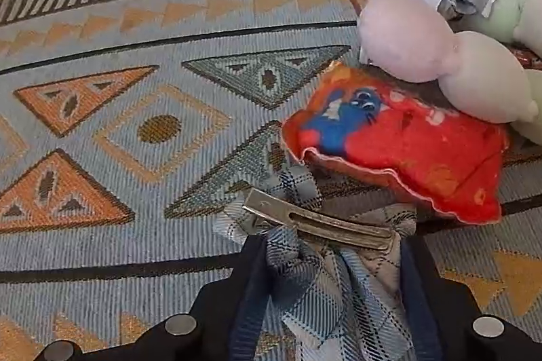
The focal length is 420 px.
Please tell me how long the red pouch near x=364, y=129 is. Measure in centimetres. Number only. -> 8.0
